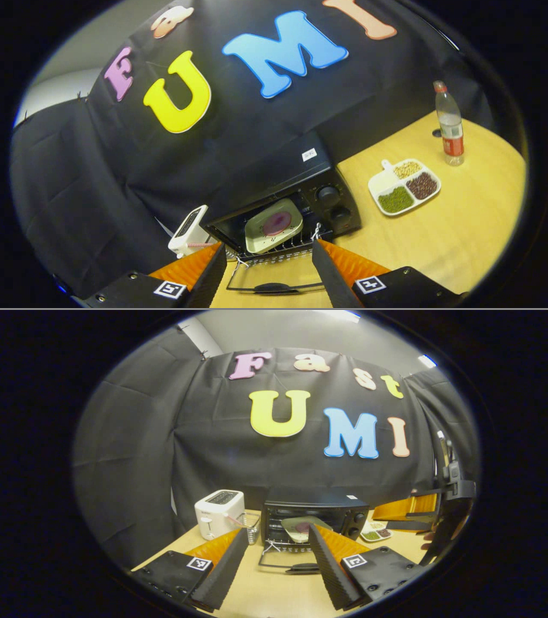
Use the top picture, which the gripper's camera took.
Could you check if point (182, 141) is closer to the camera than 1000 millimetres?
yes
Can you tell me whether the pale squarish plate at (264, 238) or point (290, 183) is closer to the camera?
point (290, 183)
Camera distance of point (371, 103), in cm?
49.4 centimetres
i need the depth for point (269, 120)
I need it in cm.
57.9 centimetres
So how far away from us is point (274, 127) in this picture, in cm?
58.5 centimetres
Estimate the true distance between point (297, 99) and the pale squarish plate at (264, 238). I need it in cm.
46.3 centimetres
